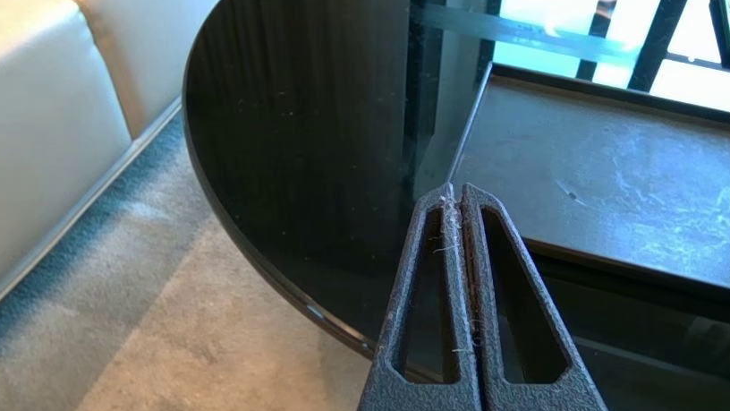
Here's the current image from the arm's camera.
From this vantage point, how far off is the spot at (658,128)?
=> Approximately 57.4 centimetres.
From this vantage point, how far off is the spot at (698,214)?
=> Approximately 49.2 centimetres.
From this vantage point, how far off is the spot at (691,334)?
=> Approximately 41.5 centimetres.
